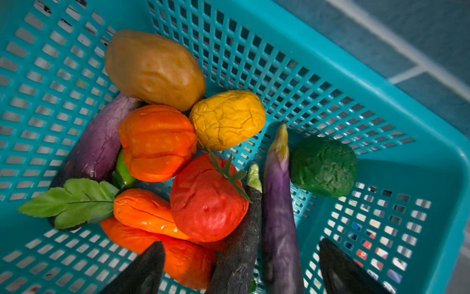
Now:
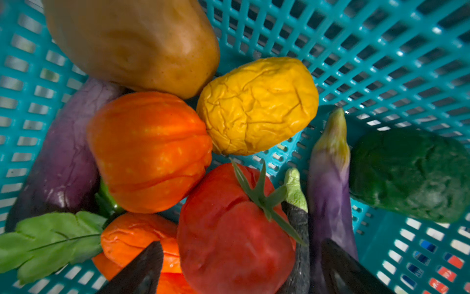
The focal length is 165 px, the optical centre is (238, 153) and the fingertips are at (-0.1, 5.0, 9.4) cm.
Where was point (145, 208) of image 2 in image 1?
[153, 171]
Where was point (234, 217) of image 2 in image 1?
[205, 175]
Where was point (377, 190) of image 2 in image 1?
[301, 174]
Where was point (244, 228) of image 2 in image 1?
[211, 181]
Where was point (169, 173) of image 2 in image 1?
[169, 150]
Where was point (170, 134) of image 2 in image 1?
[172, 129]
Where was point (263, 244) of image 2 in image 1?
[221, 190]
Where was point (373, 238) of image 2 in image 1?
[315, 221]
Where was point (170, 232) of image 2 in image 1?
[163, 204]
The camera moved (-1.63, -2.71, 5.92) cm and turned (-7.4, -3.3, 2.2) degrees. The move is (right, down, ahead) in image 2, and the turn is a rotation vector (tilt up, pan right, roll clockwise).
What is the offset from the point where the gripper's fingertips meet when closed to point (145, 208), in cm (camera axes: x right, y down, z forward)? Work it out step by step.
In image 1: (153, 171)
Lens distortion: small
With the camera's turn undone = (153, 171) rotated by (7.4, 3.3, -2.2) degrees = (166, 152)
Disparity in y = 152 − 208 = -56 px
Pixels from centre = 152 − 153 = -1 px
Depth = (focal length × move down − pixels from centre × move ahead) ÷ disparity = (165 × (-2.71) − (-1) × 5.92) ÷ (-56) = (-447.15 − (-5.92)) ÷ (-56) = -441.23 ÷ (-56) = 7.9 cm
Right of the camera ≈ -4.5 cm
Down from the camera ≈ 2.4 cm
From the fingertips = (right, down, depth) − fingertips = (-4.5, 2.4, 7.9) − (-0.1, 5.0, 9.4) = (-4.4, -2.6, -1.5) cm
Between the fingers? no
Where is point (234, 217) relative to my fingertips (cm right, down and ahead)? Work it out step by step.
In image 1: (205, 175)
Lens distortion: small
With the camera's turn undone = (205, 175) rotated by (7.4, 3.3, -2.2) degrees = (215, 154)
Disparity in y = 154 − 217 = -63 px
Pixels from centre = 154 − 153 = 1 px
Depth = (focal length × move down − pixels from centre × move ahead) ÷ disparity = (165 × (-2.71) − 1 × 5.92) ÷ (-63) = (-447.15 − 5.92) ÷ (-63) = -453.07 ÷ (-63) = 7.2 cm
Right of the camera ≈ -0.2 cm
Down from the camera ≈ 2.6 cm
From the fingertips = (right, down, depth) − fingertips = (-0.2, 2.6, 7.2) − (-0.1, 5.0, 9.4) = (-0.1, -2.4, -2.2) cm
Between the fingers? no
